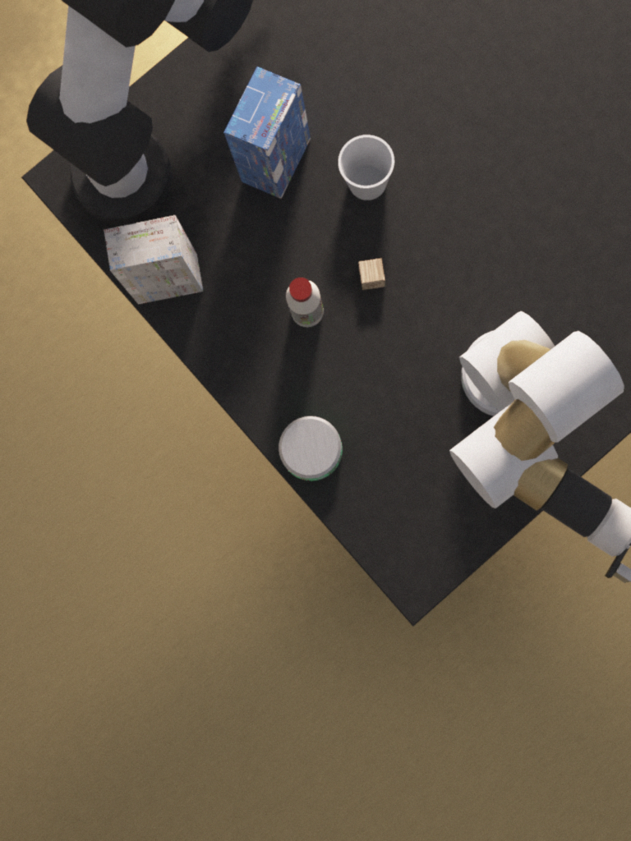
What is the depth value of the can at column 310, row 448? [m] A rough figure will do. 1.6
Depth to point column 558, row 740, please. [m] A rough figure will do. 2.3
For this image, determine the depth of the cube at column 371, row 273. [m] A rough figure will do. 1.6
What is the depth value of the bottle at column 304, row 302? [m] A rough figure will do. 1.5
